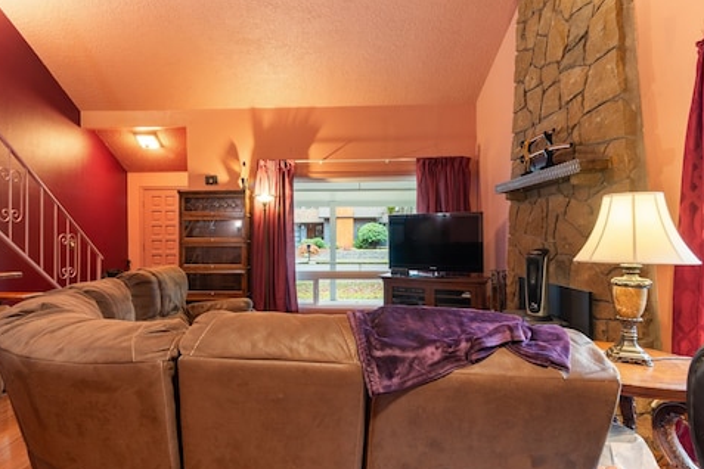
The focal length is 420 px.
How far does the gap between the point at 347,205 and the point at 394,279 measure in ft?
4.64

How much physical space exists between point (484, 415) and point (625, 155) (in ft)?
6.77

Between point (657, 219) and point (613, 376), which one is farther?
point (657, 219)

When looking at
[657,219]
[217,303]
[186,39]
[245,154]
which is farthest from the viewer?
[245,154]

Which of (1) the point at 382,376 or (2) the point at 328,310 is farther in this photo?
(2) the point at 328,310

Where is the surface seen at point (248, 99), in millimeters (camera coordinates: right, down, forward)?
(-1271, -1636, 4976)

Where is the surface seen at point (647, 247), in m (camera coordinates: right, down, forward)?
(1.09, 0.05, 1.69)

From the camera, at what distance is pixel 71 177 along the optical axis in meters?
4.61

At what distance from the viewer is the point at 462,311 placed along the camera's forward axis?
53.0 inches

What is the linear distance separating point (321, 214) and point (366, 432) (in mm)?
4561

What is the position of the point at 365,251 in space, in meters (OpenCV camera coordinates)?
(0.15, 0.23, 5.68)

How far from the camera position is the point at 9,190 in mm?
3553

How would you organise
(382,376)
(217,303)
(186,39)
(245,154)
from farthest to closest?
(245,154), (186,39), (217,303), (382,376)

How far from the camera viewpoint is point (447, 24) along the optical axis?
14.1 ft

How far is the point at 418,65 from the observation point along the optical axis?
4719 millimetres

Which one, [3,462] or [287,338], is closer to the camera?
[287,338]

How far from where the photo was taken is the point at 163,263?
564cm

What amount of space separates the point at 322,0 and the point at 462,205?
2674mm

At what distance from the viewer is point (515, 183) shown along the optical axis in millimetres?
3567

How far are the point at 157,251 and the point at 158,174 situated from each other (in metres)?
1.09

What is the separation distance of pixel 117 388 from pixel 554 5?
3.85 m

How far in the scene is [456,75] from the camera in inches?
192

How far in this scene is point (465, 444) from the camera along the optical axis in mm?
1217
